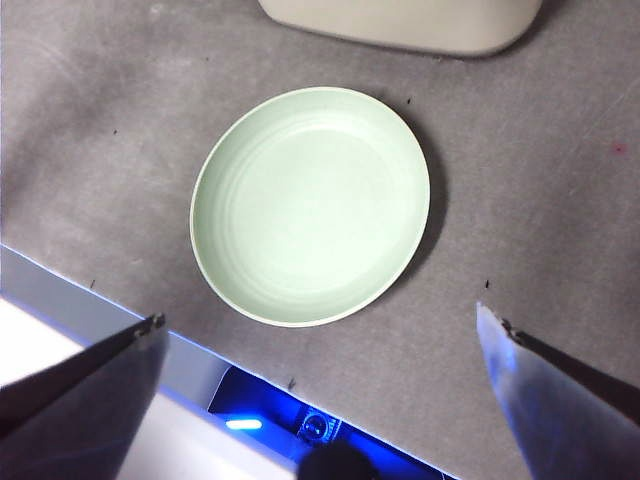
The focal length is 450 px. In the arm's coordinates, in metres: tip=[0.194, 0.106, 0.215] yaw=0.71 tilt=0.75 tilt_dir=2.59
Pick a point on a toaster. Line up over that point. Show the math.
Toaster: at (400, 21)
Spot straight below the gripper: (403, 368)
Offset right in the picture ≈ 0.014 m
Offset up in the picture ≈ 0.252 m
Picture right, in the arm's axes = (cos(yaw), sin(yaw)) = (cos(0.71), sin(0.71)) = (0.758, 0.652)
Picture up, in the arm's axes = (-sin(yaw), cos(yaw)) = (-0.652, 0.758)
Move = offset right × picture right + offset up × picture up = 0.014 × (0.758, 0.652) + 0.252 × (-0.652, 0.758) = (-0.154, 0.200) m
Goal = tip + move = (0.194, 0.106) + (-0.154, 0.200) = (0.040, 0.306) m
Length of the move = √((-0.154)² + 0.200²) = 0.252 m
Lined up before the move (within 0.02 m)? 0.252 ≥ 0.02, so no
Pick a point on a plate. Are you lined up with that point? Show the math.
Plate: at (310, 205)
Spot straight below the gripper: (403, 368)
Offset right in the picture ≈ -0.071 m
Offset up in the picture ≈ 0.129 m
Picture right, in the arm's axes = (cos(yaw), sin(yaw)) = (cos(0.71), sin(0.71)) = (0.758, 0.652)
Picture up, in the arm's axes = (-sin(yaw), cos(yaw)) = (-0.652, 0.758)
Move = offset right × picture right + offset up × picture up = -0.071 × (0.758, 0.652) + 0.129 × (-0.652, 0.758) = (-0.138, 0.051) m
Goal = tip + move = (0.194, 0.106) + (-0.138, 0.051) = (0.056, 0.157) m
Length of the move = √((-0.138)² + 0.051²) = 0.147 m
Lined up (within 0.02 m)? 0.147 ≥ 0.02, so no
